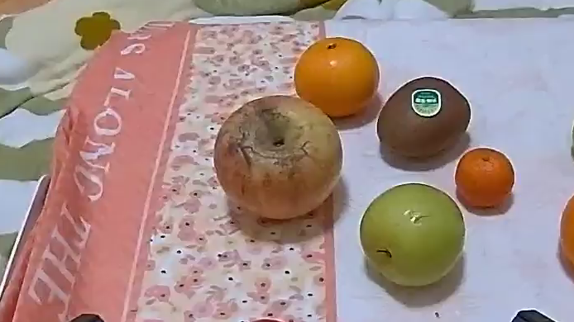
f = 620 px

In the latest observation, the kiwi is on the right.
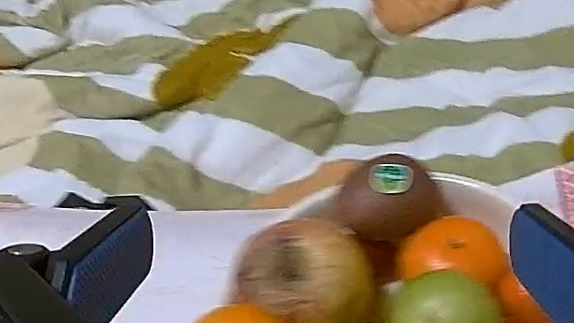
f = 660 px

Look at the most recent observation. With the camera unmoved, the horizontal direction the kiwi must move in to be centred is left.
